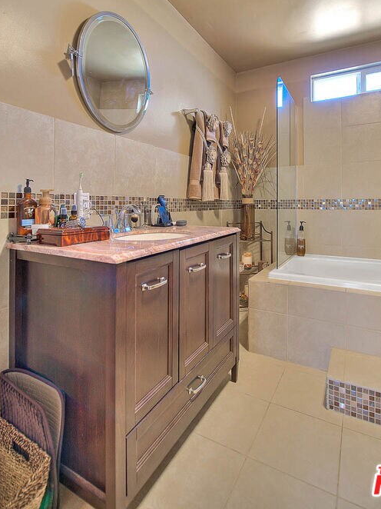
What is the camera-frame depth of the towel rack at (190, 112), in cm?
213.3
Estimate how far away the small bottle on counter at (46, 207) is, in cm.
111.8
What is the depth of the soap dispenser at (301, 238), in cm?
278.1
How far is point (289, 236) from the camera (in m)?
2.641
